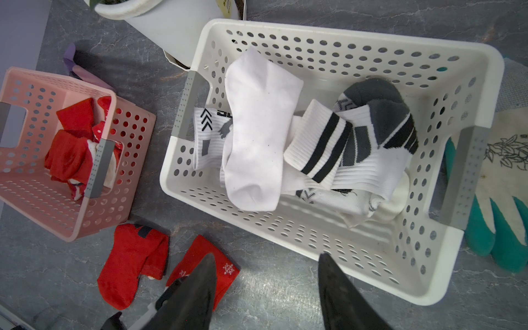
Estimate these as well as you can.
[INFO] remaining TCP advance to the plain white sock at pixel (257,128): 143 mm
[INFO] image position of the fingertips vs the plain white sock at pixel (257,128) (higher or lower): Lower
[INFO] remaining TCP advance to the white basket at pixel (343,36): 154 mm
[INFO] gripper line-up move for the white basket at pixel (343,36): Right 76 mm and up 108 mm
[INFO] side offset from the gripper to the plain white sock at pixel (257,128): Left 11 mm
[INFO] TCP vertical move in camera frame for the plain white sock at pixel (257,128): Up
